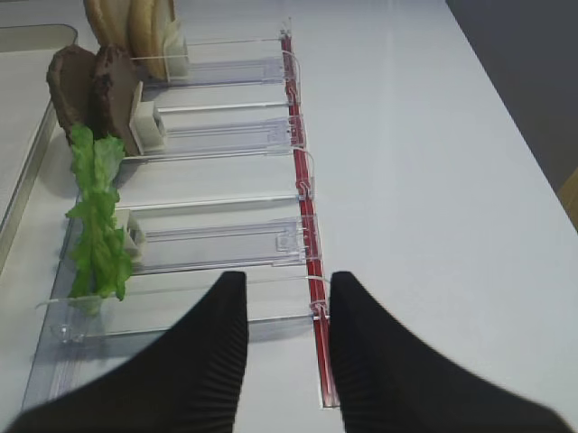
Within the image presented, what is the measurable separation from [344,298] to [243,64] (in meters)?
0.420

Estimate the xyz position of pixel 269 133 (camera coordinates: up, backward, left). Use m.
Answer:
(0.065, -0.412, 0.020)

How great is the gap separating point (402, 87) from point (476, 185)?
0.137m

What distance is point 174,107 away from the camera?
43.5cm

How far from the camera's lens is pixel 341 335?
0.100 m

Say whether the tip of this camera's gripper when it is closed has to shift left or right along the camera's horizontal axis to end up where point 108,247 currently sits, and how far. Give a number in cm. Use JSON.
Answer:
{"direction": "left", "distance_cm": 10.0}

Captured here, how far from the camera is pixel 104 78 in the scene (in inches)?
12.63

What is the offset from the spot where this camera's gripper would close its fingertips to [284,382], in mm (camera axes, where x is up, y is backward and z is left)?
(-87, -153, 4)

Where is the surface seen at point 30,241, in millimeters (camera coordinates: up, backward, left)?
(-30, -342, 201)

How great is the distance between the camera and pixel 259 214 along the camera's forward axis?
0.355 meters

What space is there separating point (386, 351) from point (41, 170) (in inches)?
15.44

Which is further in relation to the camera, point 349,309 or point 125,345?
point 125,345

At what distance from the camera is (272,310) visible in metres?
0.305

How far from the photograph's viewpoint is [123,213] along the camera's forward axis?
0.302 meters

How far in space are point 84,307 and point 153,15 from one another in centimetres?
26.4

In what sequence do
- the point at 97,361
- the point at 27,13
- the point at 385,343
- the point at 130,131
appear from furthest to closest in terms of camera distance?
1. the point at 27,13
2. the point at 130,131
3. the point at 97,361
4. the point at 385,343

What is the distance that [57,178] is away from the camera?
0.381 m

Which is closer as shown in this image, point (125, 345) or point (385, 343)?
point (385, 343)

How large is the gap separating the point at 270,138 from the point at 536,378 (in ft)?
0.900

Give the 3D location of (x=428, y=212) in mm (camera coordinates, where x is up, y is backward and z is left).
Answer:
(-8, -354, -110)

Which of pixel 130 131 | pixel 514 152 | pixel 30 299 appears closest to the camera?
pixel 30 299

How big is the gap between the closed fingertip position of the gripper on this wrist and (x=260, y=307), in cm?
19.1

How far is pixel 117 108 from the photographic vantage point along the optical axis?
1.090ft

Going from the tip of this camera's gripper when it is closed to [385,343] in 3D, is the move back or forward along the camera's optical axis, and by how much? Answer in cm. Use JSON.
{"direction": "back", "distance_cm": 4.2}

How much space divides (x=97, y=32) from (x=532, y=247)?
0.400 metres

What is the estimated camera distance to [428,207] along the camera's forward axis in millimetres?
357

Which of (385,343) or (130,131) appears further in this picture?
(130,131)
